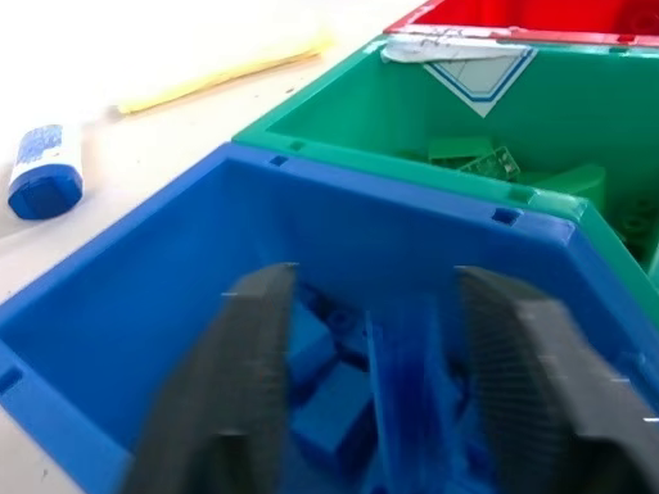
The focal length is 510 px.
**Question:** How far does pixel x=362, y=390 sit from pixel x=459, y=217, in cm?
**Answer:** 7.5 centimetres

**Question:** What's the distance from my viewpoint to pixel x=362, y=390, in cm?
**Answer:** 18.1 centimetres

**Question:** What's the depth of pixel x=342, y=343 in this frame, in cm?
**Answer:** 20.3 centimetres

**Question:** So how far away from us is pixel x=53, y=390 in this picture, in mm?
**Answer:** 135 millimetres

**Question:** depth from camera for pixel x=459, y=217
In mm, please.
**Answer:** 145 millimetres

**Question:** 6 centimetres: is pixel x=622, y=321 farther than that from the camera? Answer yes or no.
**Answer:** yes

